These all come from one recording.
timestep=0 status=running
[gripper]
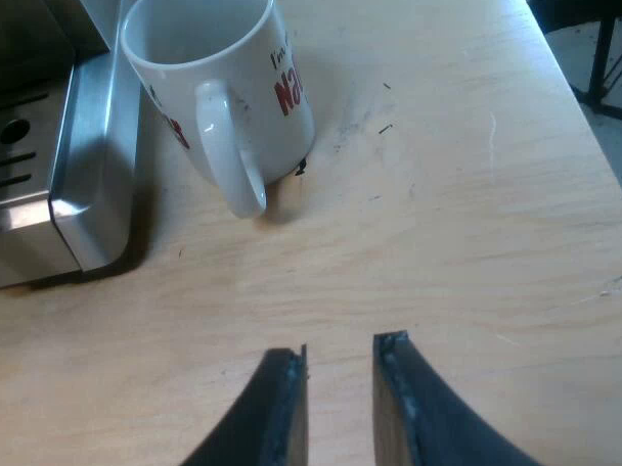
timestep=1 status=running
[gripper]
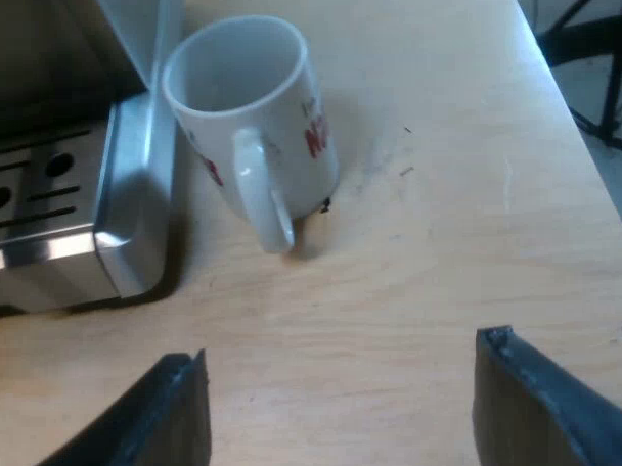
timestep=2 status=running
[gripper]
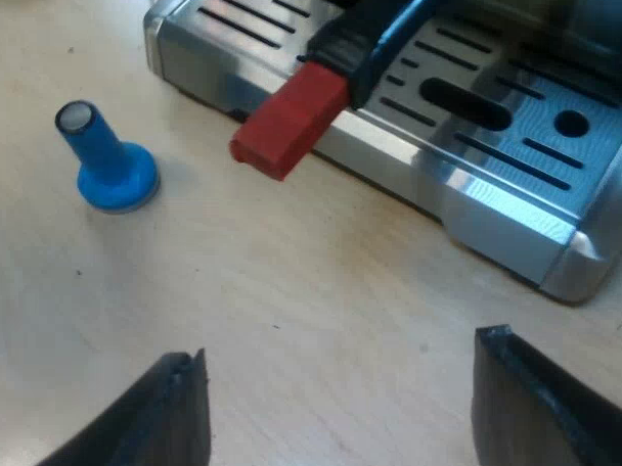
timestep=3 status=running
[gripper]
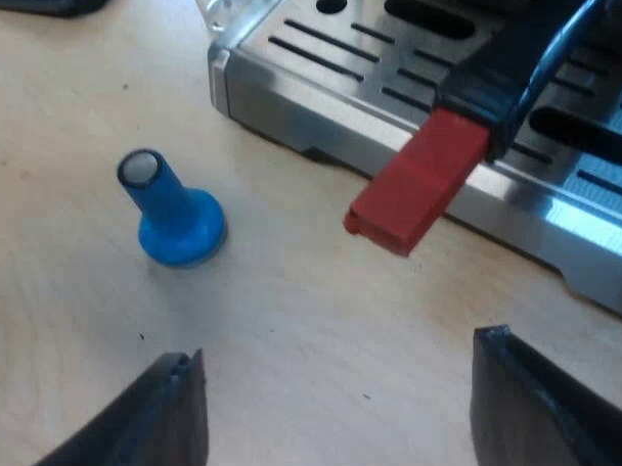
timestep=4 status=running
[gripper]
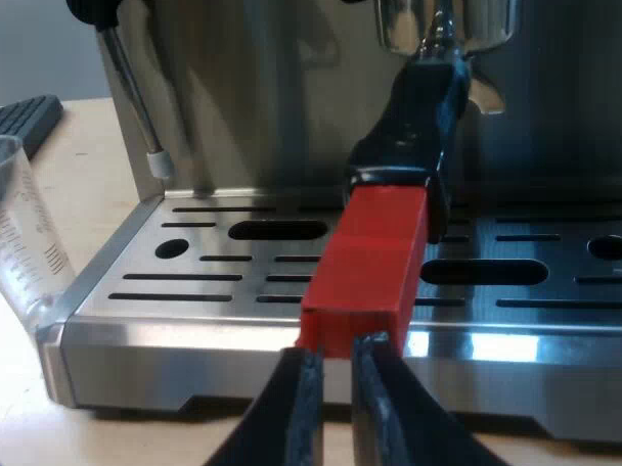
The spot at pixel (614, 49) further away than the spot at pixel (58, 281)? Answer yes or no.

No.

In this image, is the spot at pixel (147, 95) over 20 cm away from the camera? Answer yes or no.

Yes.

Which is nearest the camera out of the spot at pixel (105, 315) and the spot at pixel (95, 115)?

The spot at pixel (105, 315).

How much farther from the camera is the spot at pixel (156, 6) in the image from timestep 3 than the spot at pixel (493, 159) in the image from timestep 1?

9.9 cm.

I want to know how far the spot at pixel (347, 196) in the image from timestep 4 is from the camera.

16.6 cm.

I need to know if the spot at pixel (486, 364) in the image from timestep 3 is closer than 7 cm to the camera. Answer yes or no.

No.

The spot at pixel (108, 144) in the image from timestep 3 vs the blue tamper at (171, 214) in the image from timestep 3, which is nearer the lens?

The blue tamper at (171, 214) in the image from timestep 3.

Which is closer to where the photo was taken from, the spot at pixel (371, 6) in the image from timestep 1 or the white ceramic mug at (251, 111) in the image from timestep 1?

The white ceramic mug at (251, 111) in the image from timestep 1.

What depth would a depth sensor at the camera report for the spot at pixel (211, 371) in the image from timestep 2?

35.4 cm.

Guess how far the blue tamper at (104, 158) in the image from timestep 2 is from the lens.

37.9 cm.

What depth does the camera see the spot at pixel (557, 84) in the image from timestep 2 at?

35.5 cm.

